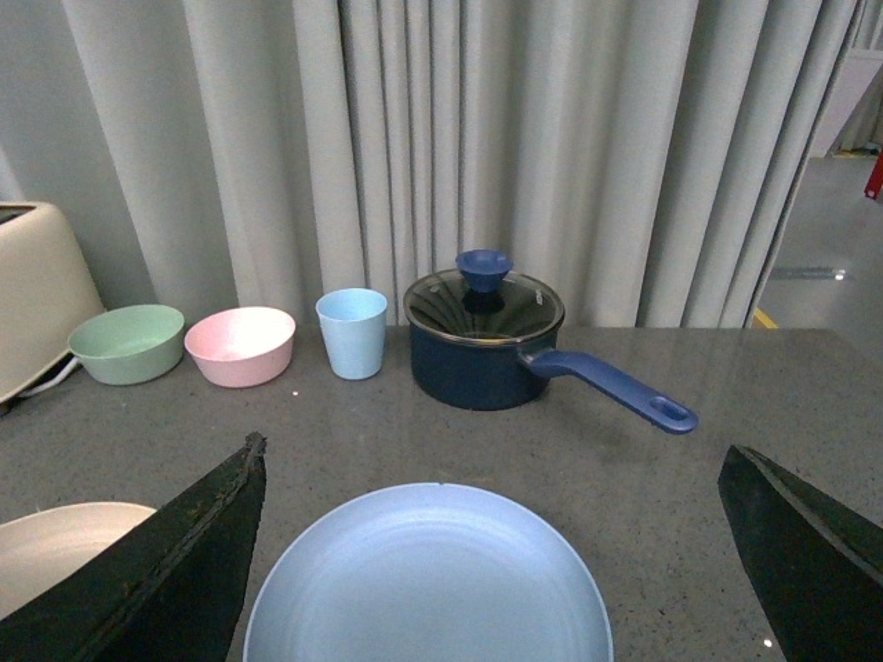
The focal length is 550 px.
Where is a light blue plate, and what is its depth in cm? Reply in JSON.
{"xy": [428, 581], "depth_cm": 39.0}
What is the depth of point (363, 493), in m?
0.475
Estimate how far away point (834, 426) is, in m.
0.564
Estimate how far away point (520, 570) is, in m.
0.396
